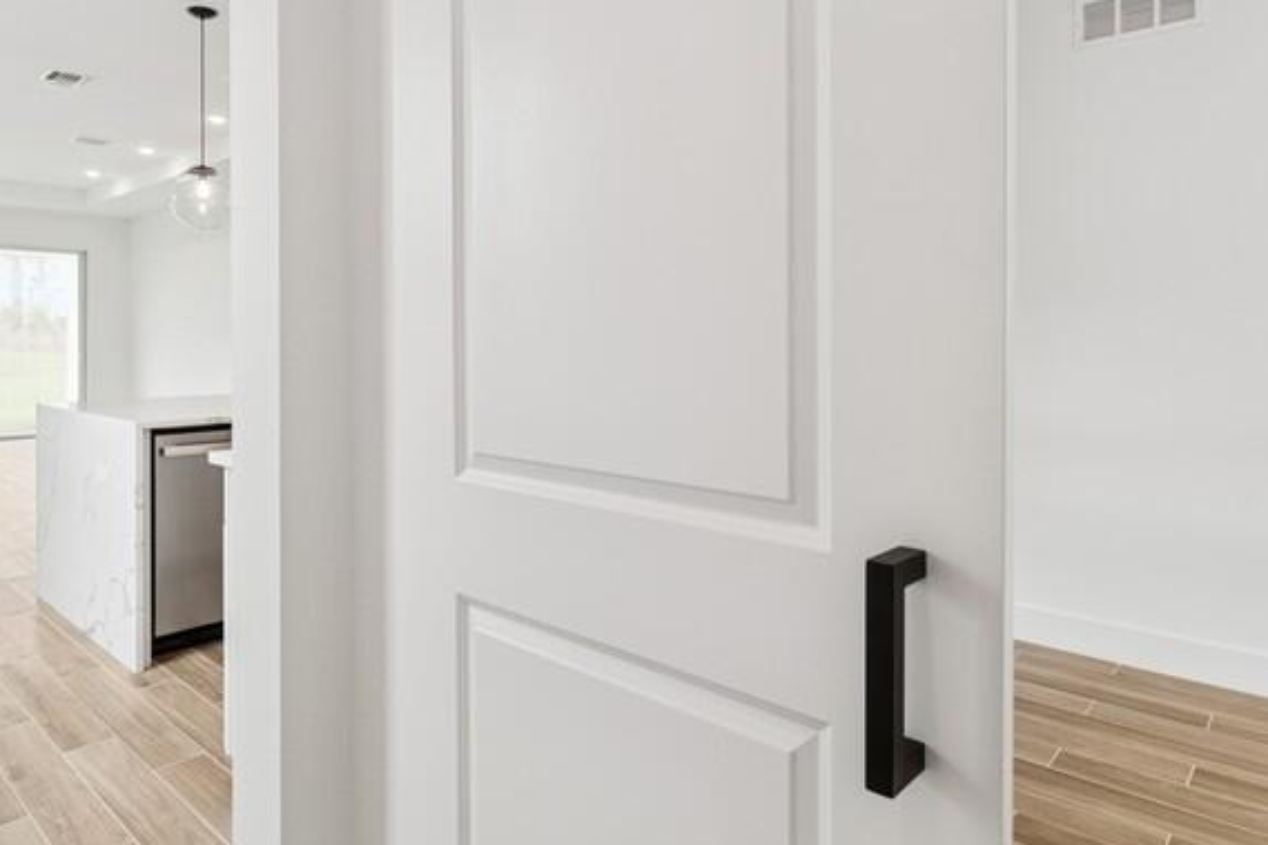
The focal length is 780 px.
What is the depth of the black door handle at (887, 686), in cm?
73.7
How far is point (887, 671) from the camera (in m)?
0.725
